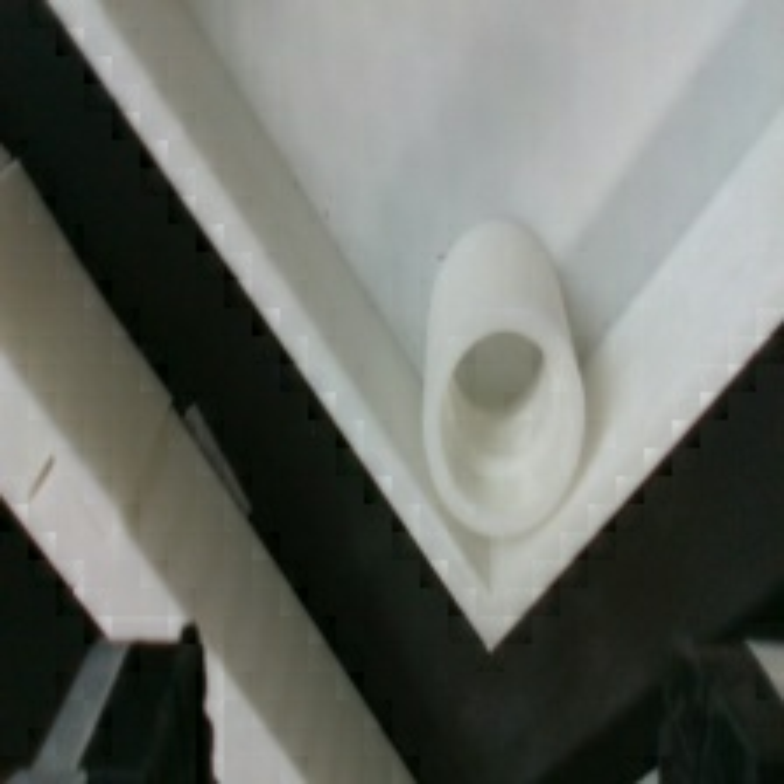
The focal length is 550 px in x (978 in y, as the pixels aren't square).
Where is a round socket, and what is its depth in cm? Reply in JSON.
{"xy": [502, 414], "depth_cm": 13.4}
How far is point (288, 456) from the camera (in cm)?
15.3
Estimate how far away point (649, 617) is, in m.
0.161
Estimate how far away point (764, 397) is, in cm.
13.9
